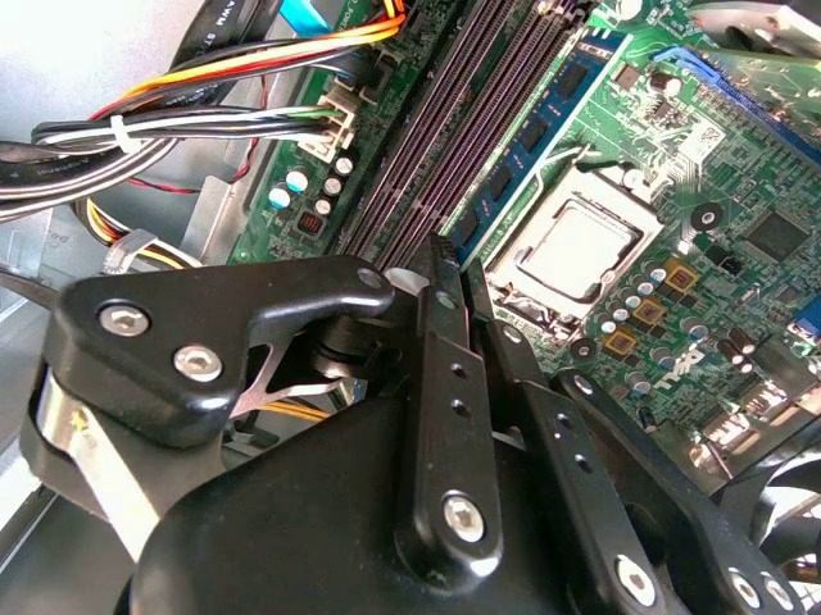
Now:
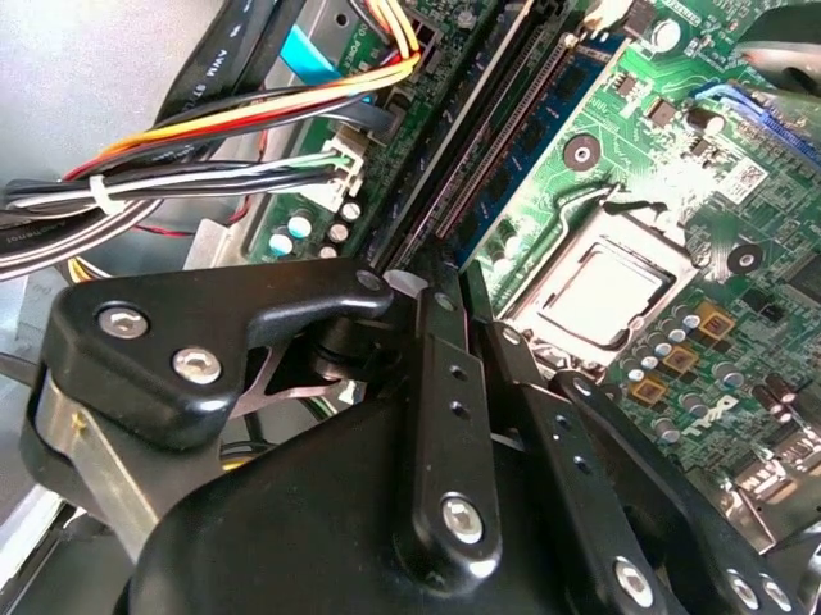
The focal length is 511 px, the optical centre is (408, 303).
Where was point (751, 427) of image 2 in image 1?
[717, 381]
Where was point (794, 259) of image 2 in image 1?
[752, 217]
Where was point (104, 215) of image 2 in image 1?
[123, 154]
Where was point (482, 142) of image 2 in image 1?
[464, 104]
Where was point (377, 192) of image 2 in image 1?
[368, 150]
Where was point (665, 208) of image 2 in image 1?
[632, 167]
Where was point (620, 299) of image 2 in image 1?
[592, 252]
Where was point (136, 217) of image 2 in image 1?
[152, 157]
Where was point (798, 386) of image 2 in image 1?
[759, 340]
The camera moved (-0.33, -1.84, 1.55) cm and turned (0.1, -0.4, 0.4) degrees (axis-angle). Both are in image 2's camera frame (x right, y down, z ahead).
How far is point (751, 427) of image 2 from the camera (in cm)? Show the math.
Same point in image 1: (717, 381)
Lens distortion: small
Without the rotation = (717, 381) rotated by (-0.1, 0.4, -0.4) degrees = (723, 380)
Parallax in y = 380 − 427 = -47 px
Pixels from centre = 380 − 303 = 77 px
Depth = (focal length × move down − pixels from centre × move ahead) ÷ parallax = (511 × (-1.84) − 77 × 1.55) ÷ (-47) = (-940.24 − 119.35) ÷ (-47) = -1059.59 ÷ (-47) = 22.5 cm
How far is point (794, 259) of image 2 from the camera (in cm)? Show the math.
Same point in image 1: (752, 217)
Lens distortion: small
Without the rotation = (752, 217) rotated by (-0.1, 0.4, -0.4) degrees = (756, 215)
Parallax in y = 215 − 259 = -44 px
Pixels from centre = 215 − 303 = -88 px
Depth = (focal length × move down − pixels from centre × move ahead) ÷ parallax = (511 × (-1.84) − (-88) × 1.55) ÷ (-44) = (-940.24 − (-136.4)) ÷ (-44) = -803.84 ÷ (-44) = 18.3 cm
